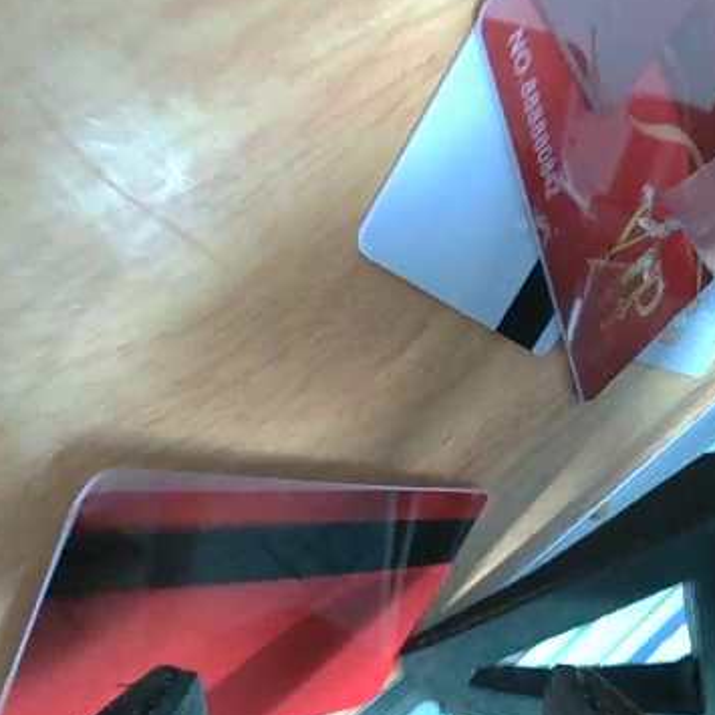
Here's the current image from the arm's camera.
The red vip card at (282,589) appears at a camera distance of 5 in.
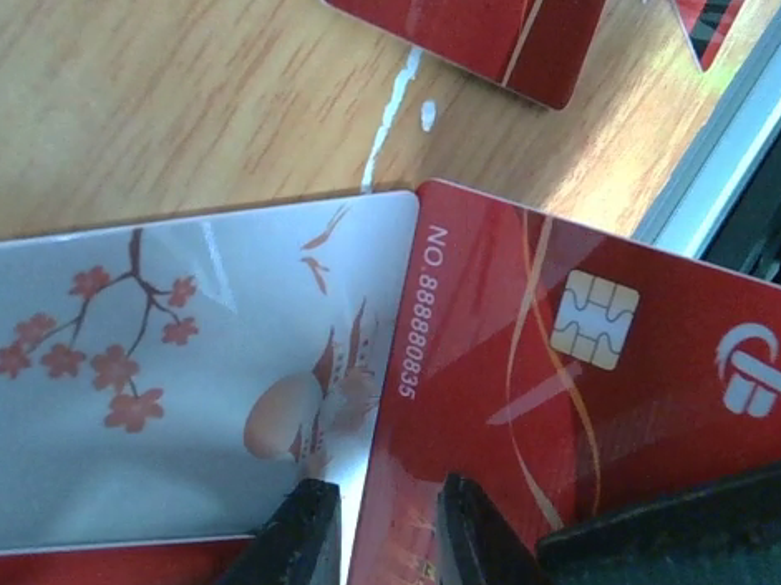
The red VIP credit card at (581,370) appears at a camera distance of 3 in.
